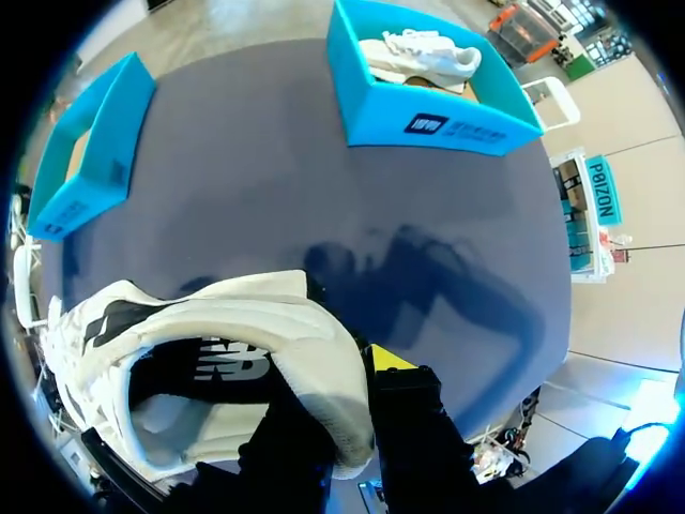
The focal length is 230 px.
depth from camera for the surface at (444,179)
A rough figure will do. Reply in plain English. I'd say 14 in.
camera to the surface at (389,111) distance pls
A rough figure will do. Reply in plain English. 9 in.
Which object, the surface at (332,225) or the surface at (259,337), has more distance to the camera? Reply in plain English. Probably the surface at (332,225).
What's the range from the camera to the surface at (256,341)? A rough figure will do. Reply in plain English. Roughly 3 in.
I'd like to know the distance between the surface at (253,231) and the surface at (389,111). A rough figure will do. Reply in plain English. ~9 in
dist the surface at (256,341) to the surface at (346,295)? A rough figure will do. Reply in plain English. Somewhere around 9 in.
From where this photo was taken, how far away is the surface at (253,231)? A rough figure will do. Reply in plain English. It's roughly 11 in from the lens.
distance from camera to the surface at (346,295)? A rough figure will do. Reply in plain English. Maybe 12 in.
